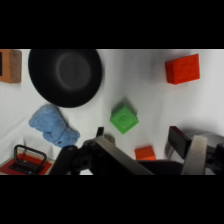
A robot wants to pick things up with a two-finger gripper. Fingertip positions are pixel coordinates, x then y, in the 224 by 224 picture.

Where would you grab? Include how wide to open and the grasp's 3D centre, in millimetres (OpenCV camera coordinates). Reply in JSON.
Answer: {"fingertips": [[112, 126], [136, 108]], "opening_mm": 86, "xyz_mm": [33, 13, 343]}

